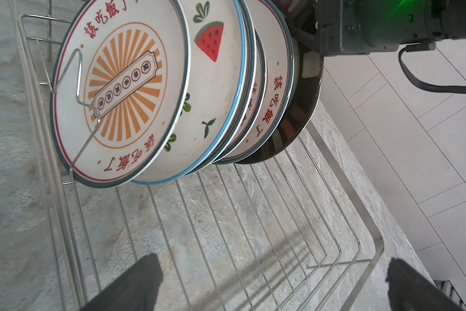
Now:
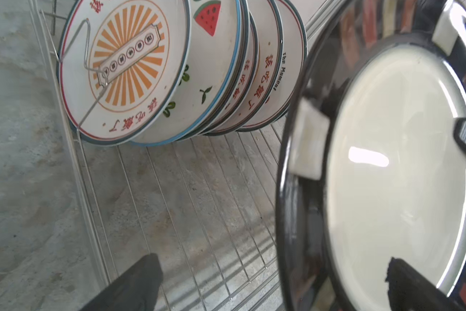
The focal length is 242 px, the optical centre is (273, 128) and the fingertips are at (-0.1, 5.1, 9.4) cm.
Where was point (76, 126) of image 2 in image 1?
[70, 164]
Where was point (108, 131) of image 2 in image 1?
[103, 171]
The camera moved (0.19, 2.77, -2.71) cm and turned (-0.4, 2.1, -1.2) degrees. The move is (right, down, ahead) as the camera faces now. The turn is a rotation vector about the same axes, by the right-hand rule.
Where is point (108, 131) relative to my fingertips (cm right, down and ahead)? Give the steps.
Same point in image 1: (103, 171)
Lens distortion: small, but non-square pixels can throw off triangulation
Depth by eye ≈ 23.5 cm
Right of the camera = (x - centre x) * depth / focal length = (108 - 273) * 23.5 / 242 = -16.0 cm
Down from the camera = (y - centre y) * depth / focal length = (131 - 128) * 23.5 / 242 = 0.3 cm
Offset = (right, down, depth) - fingertips = (-16.0, 0.3, 23.5) - (-0.1, 5.1, 9.4) = (-15.9, -4.8, 14.1) cm
Between the fingers? no
